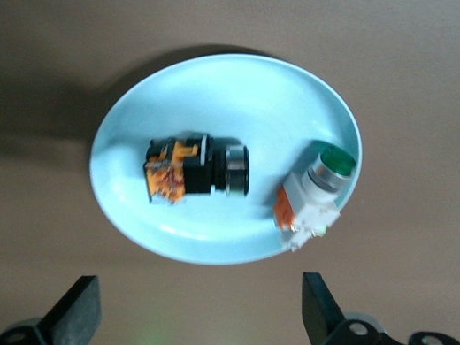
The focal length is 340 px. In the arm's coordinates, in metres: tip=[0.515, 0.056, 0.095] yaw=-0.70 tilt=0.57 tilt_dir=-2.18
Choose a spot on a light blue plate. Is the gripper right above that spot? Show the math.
Light blue plate: at (121, 200)
Where the gripper would land: (201, 181)
Error right in the picture ≈ -0.061 m
Error up in the picture ≈ -0.033 m
Picture right, in the arm's axes = (cos(yaw), sin(yaw)) = (cos(-0.70), sin(-0.70)) = (0.765, -0.644)
Picture up, in the arm's axes = (-sin(yaw), cos(yaw)) = (0.644, 0.765)
Move = error right × picture right + error up × picture up = -0.061 × (0.765, -0.644) + (-0.033) × (0.644, 0.765) = (-0.068, 0.014) m
New position = tip + move = (0.515, 0.056) + (-0.068, 0.014) = (0.447, 0.070) m
Distance to move = √((-0.068)² + 0.014²) = 0.069 m
Lined up (within 0.02 m)? 0.069 ≥ 0.02, so no
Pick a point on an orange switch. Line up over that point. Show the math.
Orange switch: at (195, 169)
Where the gripper would land: (201, 181)
Error right in the picture ≈ -0.003 m
Error up in the picture ≈ 0.010 m
Picture right, in the arm's axes = (cos(yaw), sin(yaw)) = (cos(-0.70), sin(-0.70)) = (0.765, -0.644)
Picture up, in the arm's axes = (-sin(yaw), cos(yaw)) = (0.644, 0.765)
Move = error right × picture right + error up × picture up = -0.003 × (0.765, -0.644) + 0.010 × (0.644, 0.765) = (0.004, 0.010) m
New position = tip + move = (0.515, 0.056) + (0.004, 0.010) = (0.519, 0.066) m
Distance to move = √(0.004² + 0.010²) = 0.011 m
Lined up before the move (within 0.02 m)? 0.011 < 0.02, so yes
